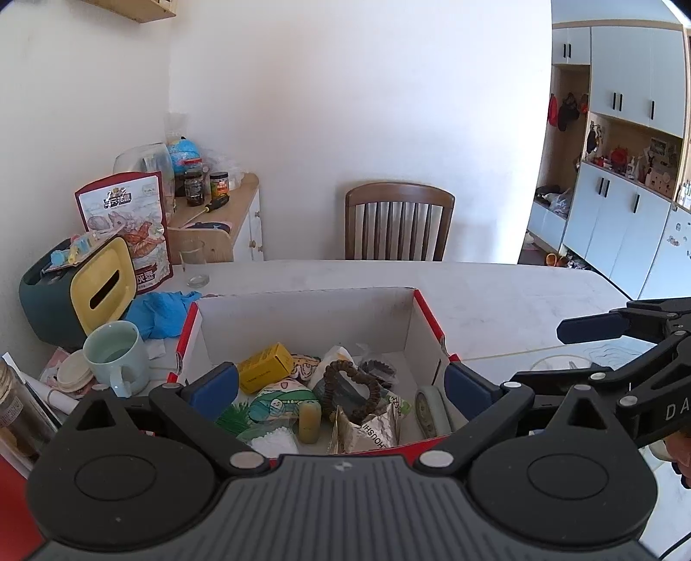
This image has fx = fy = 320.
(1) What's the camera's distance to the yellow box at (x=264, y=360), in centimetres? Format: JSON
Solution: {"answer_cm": 35.0}
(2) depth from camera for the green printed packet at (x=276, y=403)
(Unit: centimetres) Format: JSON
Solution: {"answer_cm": 32.5}
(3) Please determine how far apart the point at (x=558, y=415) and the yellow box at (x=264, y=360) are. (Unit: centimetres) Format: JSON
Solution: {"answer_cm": 32.1}
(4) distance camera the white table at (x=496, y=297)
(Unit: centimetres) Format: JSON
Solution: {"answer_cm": 59.5}
